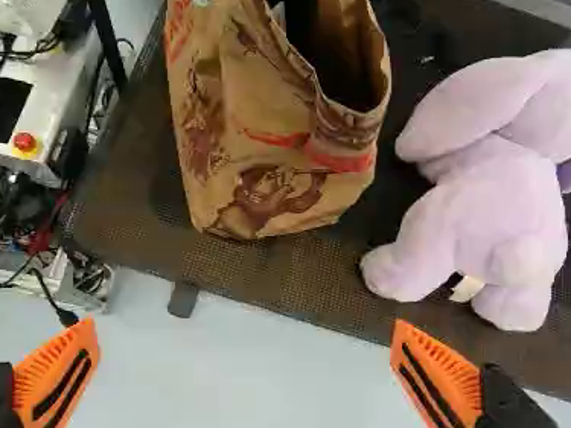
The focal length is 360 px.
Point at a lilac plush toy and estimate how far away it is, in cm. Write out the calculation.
Position in the image: (513, 133)
Endpoints: (473, 276), (539, 53)
Apparent span = sqrt((539 - 473)**2 + (276 - 53)**2) = 233 px
Actual span ~ 22.5 cm
Depth = focal length * actual span / apparent span = 360 * 22.5 / 233 = 34.8 cm
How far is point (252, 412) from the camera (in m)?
1.010
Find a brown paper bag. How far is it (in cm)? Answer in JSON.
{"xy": [277, 108], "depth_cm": 21.7}
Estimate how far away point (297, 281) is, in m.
0.461
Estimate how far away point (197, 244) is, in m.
0.458
